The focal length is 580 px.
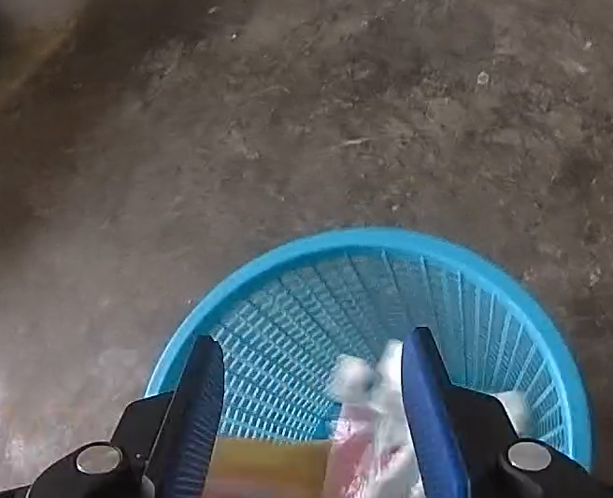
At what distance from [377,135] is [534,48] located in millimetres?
214

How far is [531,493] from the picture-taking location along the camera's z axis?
0.073 m

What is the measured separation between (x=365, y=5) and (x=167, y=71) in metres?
0.303

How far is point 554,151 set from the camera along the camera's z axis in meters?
0.539

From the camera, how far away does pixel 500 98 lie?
23.08 inches

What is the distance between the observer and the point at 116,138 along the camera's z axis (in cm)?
77.6

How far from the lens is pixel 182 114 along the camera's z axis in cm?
74.6

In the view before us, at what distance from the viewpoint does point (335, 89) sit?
672 millimetres

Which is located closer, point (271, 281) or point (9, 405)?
point (271, 281)

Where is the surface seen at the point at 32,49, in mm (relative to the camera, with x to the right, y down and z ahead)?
(-540, -383, 989)

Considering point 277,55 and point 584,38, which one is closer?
point 584,38

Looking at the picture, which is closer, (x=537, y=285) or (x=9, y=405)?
(x=537, y=285)

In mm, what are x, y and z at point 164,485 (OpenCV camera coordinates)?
(-20, 34, 75)

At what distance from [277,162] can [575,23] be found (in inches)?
15.53

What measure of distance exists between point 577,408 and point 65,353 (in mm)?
586

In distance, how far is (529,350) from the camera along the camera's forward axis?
0.957 ft

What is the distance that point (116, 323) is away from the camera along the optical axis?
642mm

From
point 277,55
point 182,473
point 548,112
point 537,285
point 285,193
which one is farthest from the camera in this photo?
point 277,55

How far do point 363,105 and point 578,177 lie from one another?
0.259m

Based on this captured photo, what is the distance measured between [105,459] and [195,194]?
616mm

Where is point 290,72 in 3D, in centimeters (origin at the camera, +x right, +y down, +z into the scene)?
(-2.1, -22.4, 70.9)

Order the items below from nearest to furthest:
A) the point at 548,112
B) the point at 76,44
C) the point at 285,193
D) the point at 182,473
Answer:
the point at 182,473 → the point at 548,112 → the point at 285,193 → the point at 76,44

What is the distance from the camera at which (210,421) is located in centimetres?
10.6
